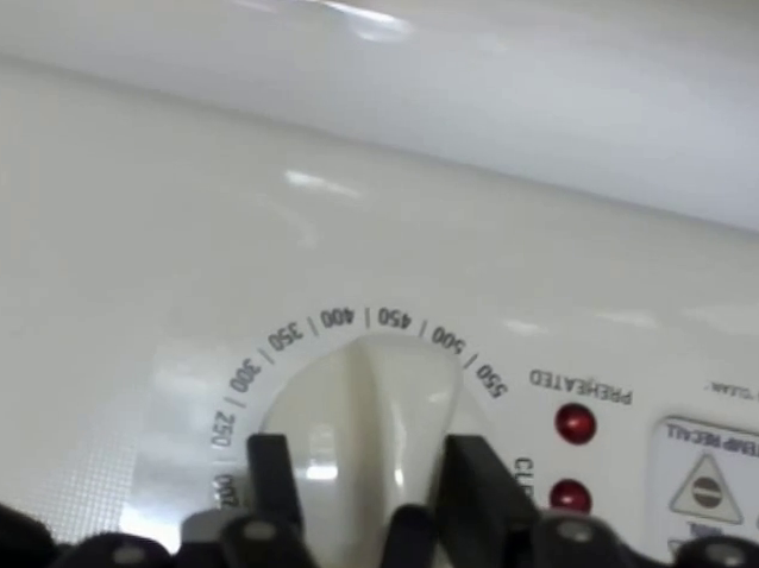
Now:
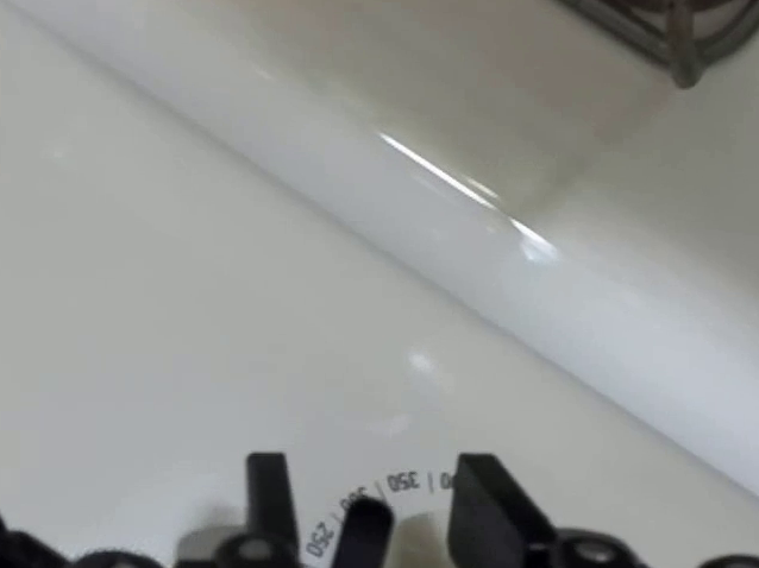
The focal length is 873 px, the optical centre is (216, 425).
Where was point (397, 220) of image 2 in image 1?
[211, 50]
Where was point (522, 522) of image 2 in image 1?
on the gripper
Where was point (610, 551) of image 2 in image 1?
on the gripper
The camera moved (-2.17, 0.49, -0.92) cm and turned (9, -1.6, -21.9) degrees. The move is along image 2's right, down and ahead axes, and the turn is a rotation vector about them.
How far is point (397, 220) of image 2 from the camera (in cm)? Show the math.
In image 1: (211, 50)
Lens distortion: small
Corrected for the turn = (211, 50) rotated by (-9, 1.6, 21.9) degrees = (343, 228)
Shift in x = 343 - 397 = -54 px
Pixels from centre = 343 - 216 = 127 px
Depth = (focal length · move right - pixels from centre · move ahead) / shift = (873 · (-2.17) - 127 · (-0.92)) / (-54) = (-1894.41 - (-116.84)) / (-54) = -1777.57 / (-54) = 32.9 cm
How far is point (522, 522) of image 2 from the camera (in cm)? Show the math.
In image 1: it moves with the camera, so can't triangulate
Depth by eye ≈ 14.2 cm
